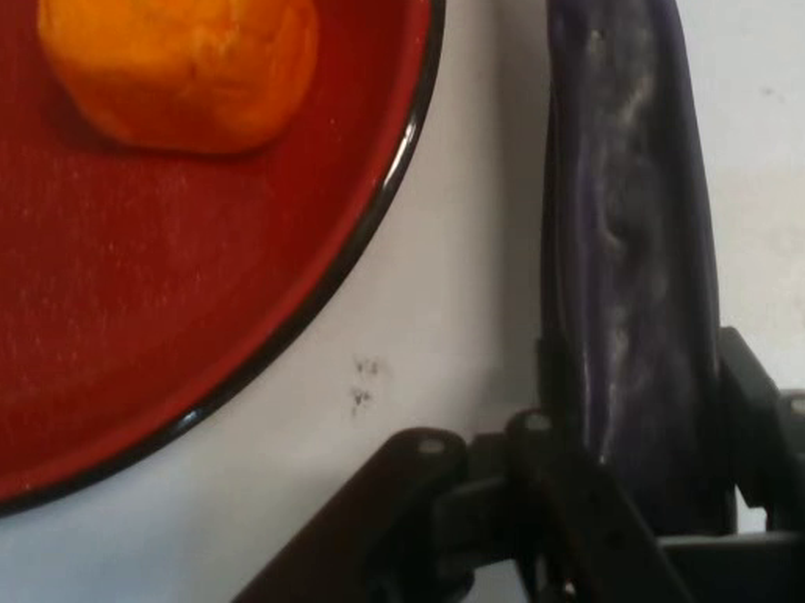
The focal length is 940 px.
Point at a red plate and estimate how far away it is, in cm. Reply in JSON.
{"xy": [141, 281], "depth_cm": 23.2}
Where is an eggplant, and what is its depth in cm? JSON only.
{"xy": [630, 305], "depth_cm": 16.4}
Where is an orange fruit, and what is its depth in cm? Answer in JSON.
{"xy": [178, 32], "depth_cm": 19.7}
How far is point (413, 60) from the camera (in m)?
0.207
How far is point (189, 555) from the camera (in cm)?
21.9
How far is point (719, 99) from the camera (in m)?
0.241
